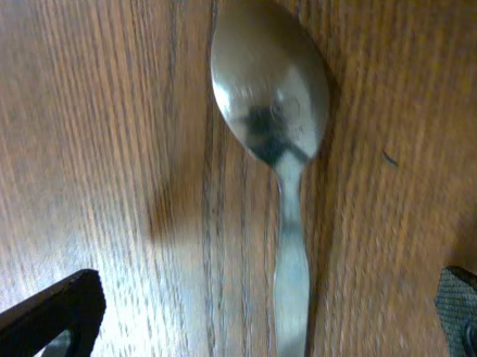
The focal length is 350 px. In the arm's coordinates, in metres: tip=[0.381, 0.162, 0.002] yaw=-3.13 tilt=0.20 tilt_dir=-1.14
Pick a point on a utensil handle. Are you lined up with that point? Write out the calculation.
Utensil handle: pixel (291, 276)
Going straight down, the gripper lands at: (273, 262)
Offset right in the picture ≈ 0.006 m
Offset up in the picture ≈ -0.005 m
Picture right, in the arm's axes = (cos(yaw), sin(yaw)) = (cos(-3.13), sin(-3.13)) = (-1.000, -0.012)
Picture up, in the arm's axes = (-sin(yaw), cos(yaw)) = (0.012, -1.000)
Move = offset right × picture right + offset up × picture up = 0.006 × (-1.000, -0.012) + (-0.005) × (0.012, -1.000) = (-0.006, 0.005) m
Goal = tip + move = (0.381, 0.162) + (-0.006, 0.005) = (0.375, 0.167) m
Distance to move = √((-0.006)² + 0.005²) = 0.008 m
Lined up (within 0.02 m)? 0.008 < 0.02, so yes
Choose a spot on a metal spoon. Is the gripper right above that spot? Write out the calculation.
Metal spoon: pixel (267, 69)
Going straight down, the gripper lands at: (273, 262)
Offset right in the picture ≈ -0.001 m
Offset up in the picture ≈ 0.056 m
Picture right, in the arm's axes = (cos(yaw), sin(yaw)) = (cos(-3.13), sin(-3.13)) = (-1.000, -0.012)
Picture up, in the arm's axes = (-sin(yaw), cos(yaw)) = (0.012, -1.000)
Move = offset right × picture right + offset up × picture up = -0.001 × (-1.000, -0.012) + 0.056 × (0.012, -1.000) = (0.002, -0.056) m
Goal = tip + move = (0.381, 0.162) + (0.002, -0.056) = (0.383, 0.106) m
Distance to move = √(0.002² + (-0.056)²) = 0.056 m
Lined up (within 0.02 m)? 0.056 ≥ 0.02, so no
